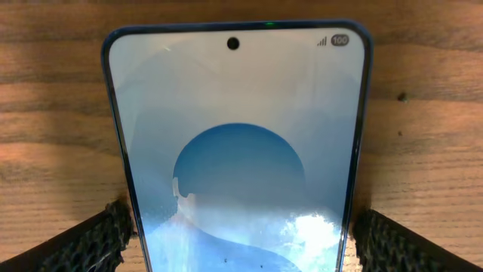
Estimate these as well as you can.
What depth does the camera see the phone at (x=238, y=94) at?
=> 7.5 cm
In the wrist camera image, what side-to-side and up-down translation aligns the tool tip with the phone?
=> Left by 0.0 cm and up by 5.1 cm
